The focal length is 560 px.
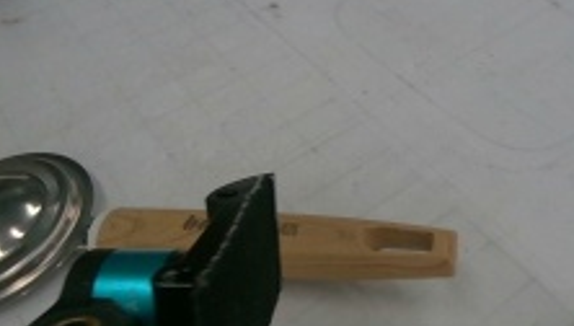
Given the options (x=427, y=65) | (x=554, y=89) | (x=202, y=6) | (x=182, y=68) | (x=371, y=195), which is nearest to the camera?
(x=371, y=195)

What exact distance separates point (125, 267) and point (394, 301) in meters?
0.12

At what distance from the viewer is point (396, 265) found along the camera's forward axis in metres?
0.17

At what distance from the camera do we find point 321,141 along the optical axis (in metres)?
0.24

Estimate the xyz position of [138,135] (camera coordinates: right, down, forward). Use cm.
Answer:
(-6.1, -1.1, 25.2)

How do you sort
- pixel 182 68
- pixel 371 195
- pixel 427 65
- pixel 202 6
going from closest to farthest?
1. pixel 371 195
2. pixel 427 65
3. pixel 182 68
4. pixel 202 6

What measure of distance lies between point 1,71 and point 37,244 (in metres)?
0.12

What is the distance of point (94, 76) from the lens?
0.28 m

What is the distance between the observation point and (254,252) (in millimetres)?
93

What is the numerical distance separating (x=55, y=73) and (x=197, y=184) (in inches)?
4.23

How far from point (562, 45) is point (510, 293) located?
0.463 ft

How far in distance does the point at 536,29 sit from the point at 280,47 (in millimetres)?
127

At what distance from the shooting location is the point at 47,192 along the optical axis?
230mm

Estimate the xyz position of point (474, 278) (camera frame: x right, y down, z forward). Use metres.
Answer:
(0.064, 0.039, 0.183)

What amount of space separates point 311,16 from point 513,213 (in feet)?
0.50

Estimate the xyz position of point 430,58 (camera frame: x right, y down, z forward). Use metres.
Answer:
(0.068, -0.050, 0.262)

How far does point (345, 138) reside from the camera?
0.770ft

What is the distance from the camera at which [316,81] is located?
0.26 meters

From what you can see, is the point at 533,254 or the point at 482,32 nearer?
the point at 533,254

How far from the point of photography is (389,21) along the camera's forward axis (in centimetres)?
28.4

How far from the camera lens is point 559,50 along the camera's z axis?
254 mm

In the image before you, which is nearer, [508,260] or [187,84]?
[508,260]

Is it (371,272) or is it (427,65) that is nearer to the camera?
(371,272)
